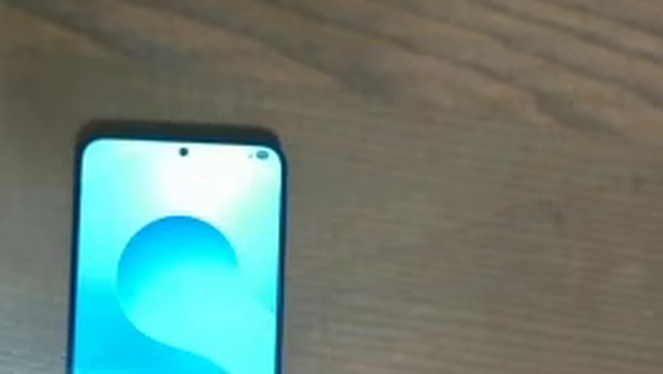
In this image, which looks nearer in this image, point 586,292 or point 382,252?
point 382,252

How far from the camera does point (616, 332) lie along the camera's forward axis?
34.6 cm

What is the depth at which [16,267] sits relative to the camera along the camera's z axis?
0.889ft

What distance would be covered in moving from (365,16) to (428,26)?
0.026m

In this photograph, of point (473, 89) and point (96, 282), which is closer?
point (96, 282)

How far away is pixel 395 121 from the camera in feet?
1.050

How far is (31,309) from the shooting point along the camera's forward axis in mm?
272

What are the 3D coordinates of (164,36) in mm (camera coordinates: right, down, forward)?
(-61, -55, 292)

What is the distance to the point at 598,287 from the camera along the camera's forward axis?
34.5 cm

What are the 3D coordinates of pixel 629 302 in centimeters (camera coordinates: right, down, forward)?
(11.4, 4.6, 34.9)

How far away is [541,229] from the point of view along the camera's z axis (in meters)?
0.338

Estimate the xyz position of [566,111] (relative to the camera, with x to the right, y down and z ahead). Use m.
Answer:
(0.090, -0.030, 0.344)

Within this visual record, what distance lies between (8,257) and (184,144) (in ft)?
0.241

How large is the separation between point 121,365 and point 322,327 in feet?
0.250

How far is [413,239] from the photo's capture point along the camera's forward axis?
0.320m

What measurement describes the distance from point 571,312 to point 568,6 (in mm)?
121

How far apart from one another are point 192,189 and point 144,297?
0.135 feet

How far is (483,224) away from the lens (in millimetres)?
330

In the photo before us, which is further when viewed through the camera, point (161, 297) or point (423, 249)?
point (423, 249)

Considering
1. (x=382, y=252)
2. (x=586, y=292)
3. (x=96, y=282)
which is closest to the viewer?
(x=96, y=282)

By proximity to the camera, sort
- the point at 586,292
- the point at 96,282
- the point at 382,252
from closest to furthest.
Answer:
the point at 96,282
the point at 382,252
the point at 586,292

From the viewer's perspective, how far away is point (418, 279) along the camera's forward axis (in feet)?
1.050

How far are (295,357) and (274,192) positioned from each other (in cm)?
6.2
